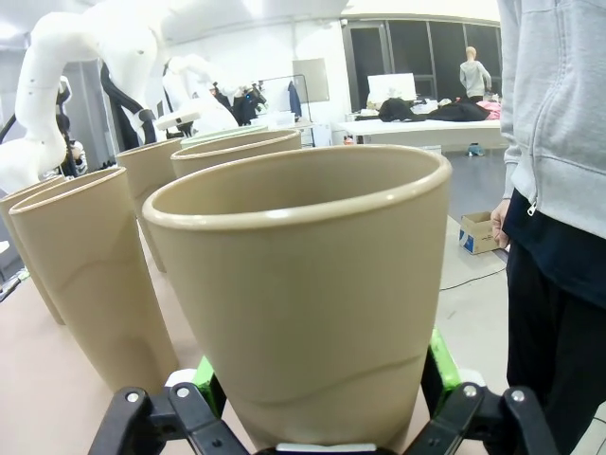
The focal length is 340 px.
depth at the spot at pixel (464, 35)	5459 millimetres
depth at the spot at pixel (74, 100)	4365 millimetres
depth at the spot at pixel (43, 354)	275 millimetres
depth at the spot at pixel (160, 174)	378 millimetres
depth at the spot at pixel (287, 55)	5579 millimetres
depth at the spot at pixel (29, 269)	298 millimetres
